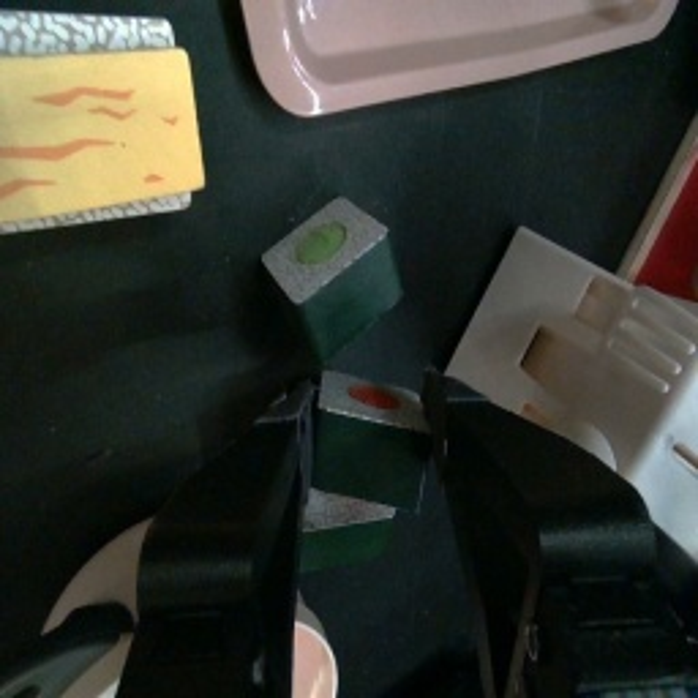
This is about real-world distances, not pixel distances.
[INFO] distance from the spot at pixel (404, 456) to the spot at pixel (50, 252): 112mm
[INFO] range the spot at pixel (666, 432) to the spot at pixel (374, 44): 134mm
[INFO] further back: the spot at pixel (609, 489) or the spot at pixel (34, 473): The spot at pixel (34, 473)
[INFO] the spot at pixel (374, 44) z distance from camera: 149mm
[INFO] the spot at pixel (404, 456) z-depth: 128mm
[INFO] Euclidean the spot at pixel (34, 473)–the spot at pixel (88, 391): 26mm
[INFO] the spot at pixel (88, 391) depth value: 137mm
